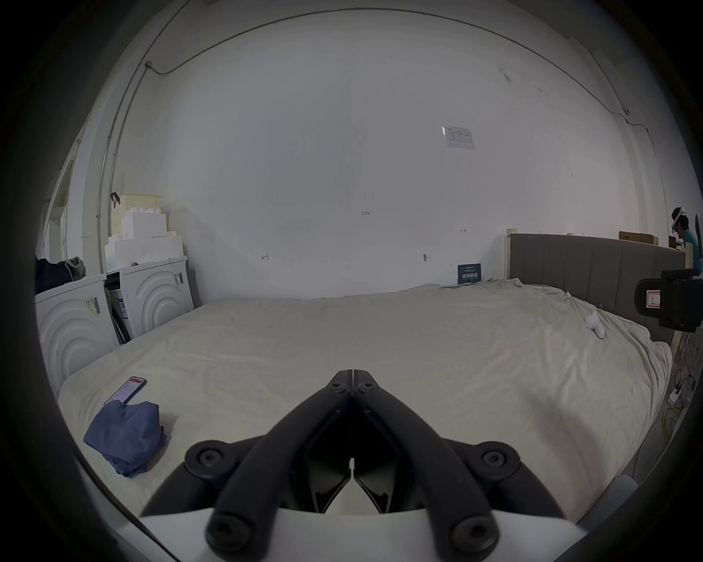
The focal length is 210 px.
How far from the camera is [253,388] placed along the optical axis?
1.314ft

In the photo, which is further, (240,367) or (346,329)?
(346,329)

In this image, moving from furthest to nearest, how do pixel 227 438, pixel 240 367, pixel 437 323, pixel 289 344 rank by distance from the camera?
pixel 437 323 > pixel 289 344 > pixel 240 367 > pixel 227 438

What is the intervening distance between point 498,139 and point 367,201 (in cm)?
110.8

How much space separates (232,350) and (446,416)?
0.614 m

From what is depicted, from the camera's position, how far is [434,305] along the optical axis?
83.9 centimetres

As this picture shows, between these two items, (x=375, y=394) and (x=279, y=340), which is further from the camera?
(x=279, y=340)

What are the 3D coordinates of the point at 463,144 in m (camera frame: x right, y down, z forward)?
(0.729, -0.898, 1.037)

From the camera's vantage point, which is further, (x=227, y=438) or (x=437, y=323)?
(x=437, y=323)

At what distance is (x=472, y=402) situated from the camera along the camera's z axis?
1.025 ft

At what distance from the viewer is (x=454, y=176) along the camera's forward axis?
108.9 centimetres

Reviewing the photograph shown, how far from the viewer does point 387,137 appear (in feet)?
3.465

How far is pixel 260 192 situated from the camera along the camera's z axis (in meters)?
1.145

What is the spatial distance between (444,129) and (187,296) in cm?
203.5

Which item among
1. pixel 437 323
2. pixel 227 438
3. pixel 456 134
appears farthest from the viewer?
pixel 456 134

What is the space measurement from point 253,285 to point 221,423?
1081 mm

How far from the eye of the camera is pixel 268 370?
0.473 metres

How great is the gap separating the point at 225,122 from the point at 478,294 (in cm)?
197.6

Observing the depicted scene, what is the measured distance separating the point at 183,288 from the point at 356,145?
1.433 m

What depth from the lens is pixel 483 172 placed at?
1.069m

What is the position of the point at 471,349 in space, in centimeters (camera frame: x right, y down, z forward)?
(32.0, 18.2, 47.9)

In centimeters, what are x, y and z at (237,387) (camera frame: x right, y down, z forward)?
(-26.9, 24.9, 39.9)

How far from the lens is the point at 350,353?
0.542m
